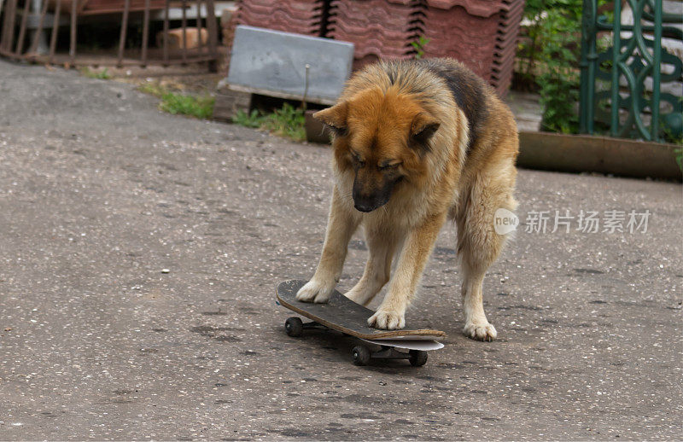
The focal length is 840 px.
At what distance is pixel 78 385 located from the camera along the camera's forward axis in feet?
13.2

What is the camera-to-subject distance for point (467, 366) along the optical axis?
15.5 ft

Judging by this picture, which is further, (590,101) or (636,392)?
(590,101)

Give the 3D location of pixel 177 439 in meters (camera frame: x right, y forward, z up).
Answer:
(-0.69, 3.53, -0.93)

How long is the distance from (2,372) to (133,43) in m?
10.4

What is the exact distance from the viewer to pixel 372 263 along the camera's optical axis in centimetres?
535

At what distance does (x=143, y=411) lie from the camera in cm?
380

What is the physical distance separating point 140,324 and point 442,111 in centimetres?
212

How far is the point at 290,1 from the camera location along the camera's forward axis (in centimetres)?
1030

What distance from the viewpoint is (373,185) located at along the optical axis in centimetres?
432

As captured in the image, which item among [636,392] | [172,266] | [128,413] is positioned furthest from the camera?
[172,266]

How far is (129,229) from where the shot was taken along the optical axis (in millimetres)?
6535

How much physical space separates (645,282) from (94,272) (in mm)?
4074

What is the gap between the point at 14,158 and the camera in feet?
25.9

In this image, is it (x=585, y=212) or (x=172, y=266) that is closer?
(x=172, y=266)

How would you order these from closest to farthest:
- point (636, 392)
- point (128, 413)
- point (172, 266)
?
point (128, 413) < point (636, 392) < point (172, 266)

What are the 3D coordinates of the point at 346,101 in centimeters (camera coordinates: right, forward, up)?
(2, 437, 62)

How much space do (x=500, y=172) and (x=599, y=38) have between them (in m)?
7.34

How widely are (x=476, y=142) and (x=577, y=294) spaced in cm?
171

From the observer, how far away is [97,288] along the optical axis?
211 inches

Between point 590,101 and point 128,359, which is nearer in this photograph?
point 128,359

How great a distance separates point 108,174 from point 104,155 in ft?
2.00

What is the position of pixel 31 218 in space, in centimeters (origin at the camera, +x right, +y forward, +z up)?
(-241, 650, 2)
